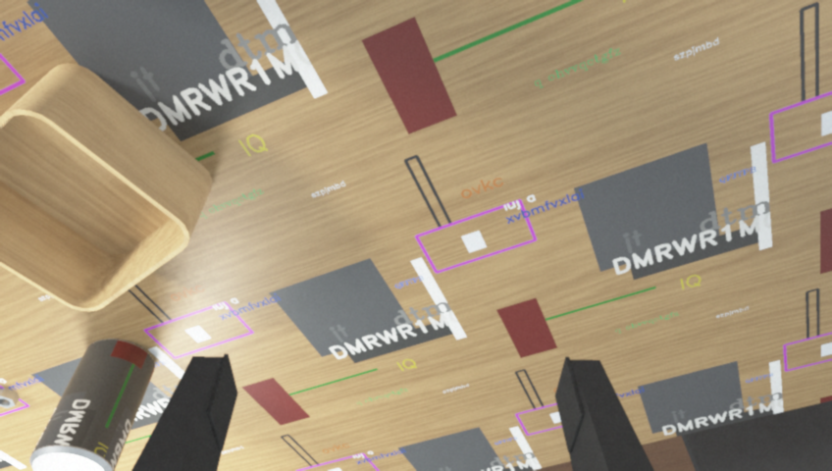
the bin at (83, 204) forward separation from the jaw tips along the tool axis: 11.9 inches
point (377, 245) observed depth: 20.2 inches
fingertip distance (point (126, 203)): 16.1 inches
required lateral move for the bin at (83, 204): left
